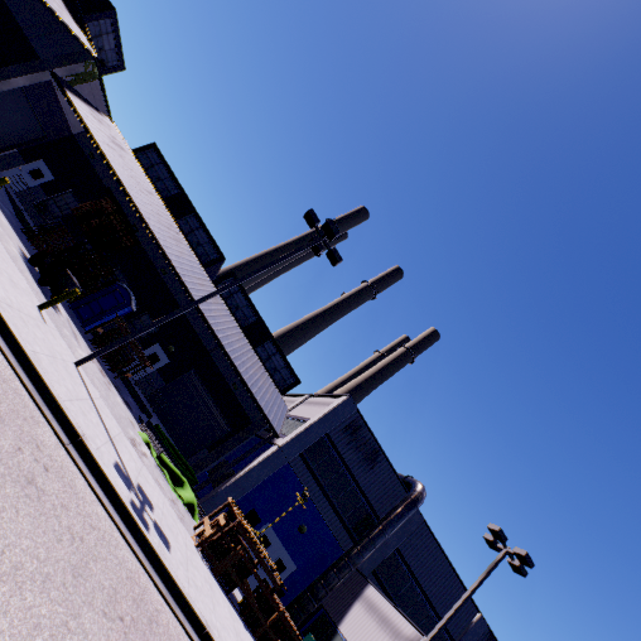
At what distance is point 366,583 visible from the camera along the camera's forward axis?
820 inches

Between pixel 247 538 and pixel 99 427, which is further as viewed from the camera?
pixel 247 538

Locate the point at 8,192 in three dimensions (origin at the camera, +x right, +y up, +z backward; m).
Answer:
(-17.89, 7.33, -24.14)

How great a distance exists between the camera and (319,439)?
23308 mm

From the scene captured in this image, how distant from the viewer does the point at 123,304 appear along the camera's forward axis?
74.5 ft

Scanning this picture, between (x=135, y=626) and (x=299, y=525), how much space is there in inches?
668

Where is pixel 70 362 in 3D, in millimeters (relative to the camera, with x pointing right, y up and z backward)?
(-7446, -1274, -12381)

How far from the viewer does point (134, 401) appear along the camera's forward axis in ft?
79.0

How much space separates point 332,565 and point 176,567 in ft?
47.5

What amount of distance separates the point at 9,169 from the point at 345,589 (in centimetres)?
3270

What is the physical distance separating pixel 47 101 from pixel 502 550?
34265 mm

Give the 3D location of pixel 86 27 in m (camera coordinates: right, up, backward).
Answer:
(-13.45, 16.90, -24.16)

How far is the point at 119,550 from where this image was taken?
25.3 ft

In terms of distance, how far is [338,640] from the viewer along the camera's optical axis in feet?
61.0

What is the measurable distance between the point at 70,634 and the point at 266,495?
18.0m

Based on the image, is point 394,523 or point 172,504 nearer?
point 172,504

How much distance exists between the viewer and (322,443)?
2331cm

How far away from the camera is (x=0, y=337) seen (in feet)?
27.9

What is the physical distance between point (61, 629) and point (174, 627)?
4.28 meters

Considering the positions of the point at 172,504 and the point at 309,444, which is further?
the point at 309,444

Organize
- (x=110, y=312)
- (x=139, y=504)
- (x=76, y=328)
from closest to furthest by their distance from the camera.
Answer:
(x=139, y=504) → (x=76, y=328) → (x=110, y=312)

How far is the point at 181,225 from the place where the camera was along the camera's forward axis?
3315 cm

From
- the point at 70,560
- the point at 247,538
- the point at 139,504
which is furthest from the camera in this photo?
the point at 247,538
